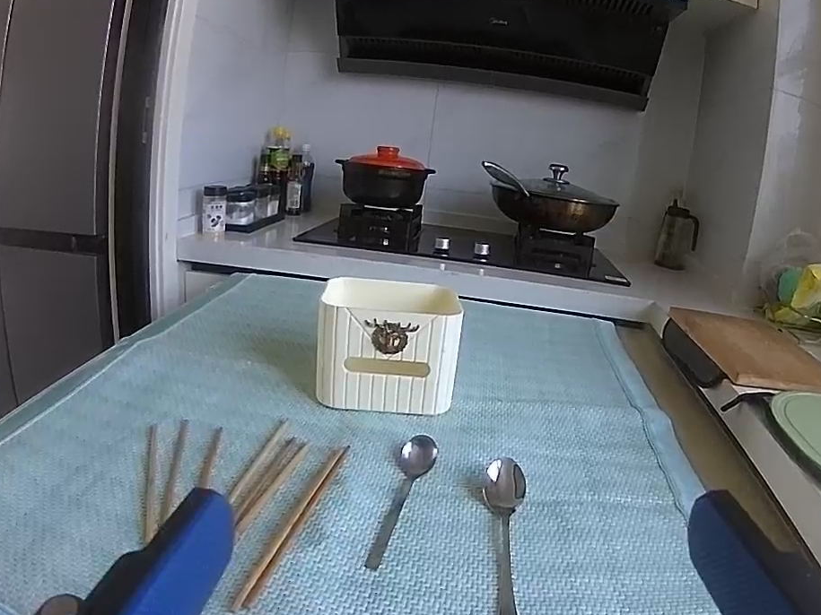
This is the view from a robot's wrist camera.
**Scanning the photo from its left edge to its right, does the centre come before or after the wok?
a. before b. after**
a.

**If a hook dragged the wooden board near (754, 350) horizontally until it lined up with the picture's centre, would it move right or left?
a. right b. left**
b.

